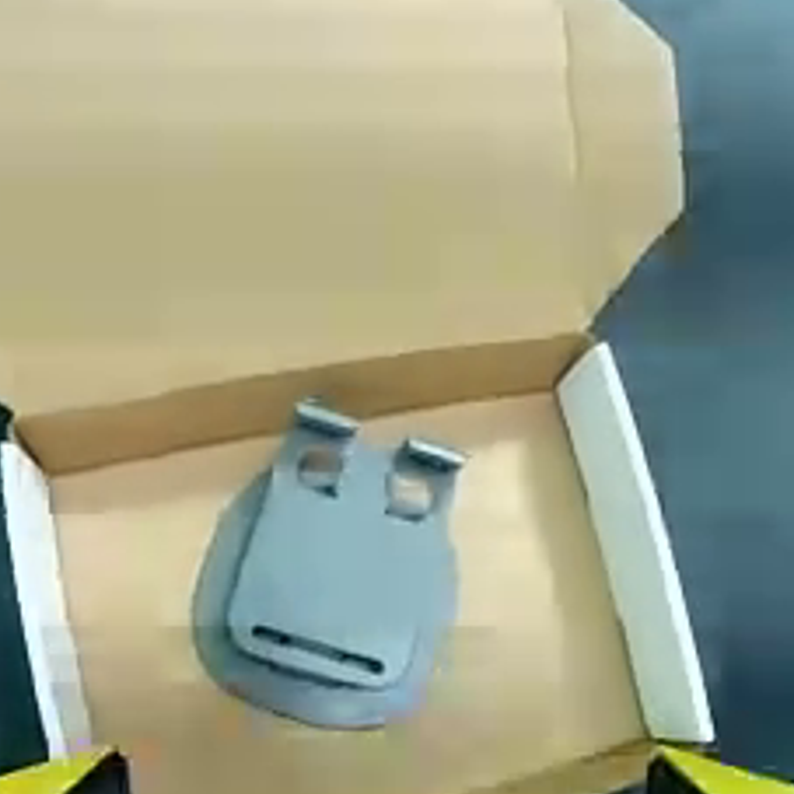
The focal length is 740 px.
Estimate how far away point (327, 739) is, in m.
0.230
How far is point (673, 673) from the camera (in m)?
0.224
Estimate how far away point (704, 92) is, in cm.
33.7
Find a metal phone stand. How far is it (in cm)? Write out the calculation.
Location: (330, 592)
Edge pixels: (287, 714), (376, 445)
Size in the image = sqrt((376 - 287)^2 + (714 - 445)^2) = 283 px
True size ≈ 9.0 cm
Depth = focal length * true size / size in the image = 740 * 9.0 / 283 = 23.5 cm
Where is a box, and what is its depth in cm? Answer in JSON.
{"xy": [634, 592], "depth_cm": 24.2}
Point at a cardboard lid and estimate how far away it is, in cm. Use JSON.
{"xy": [260, 131], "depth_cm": 19.3}
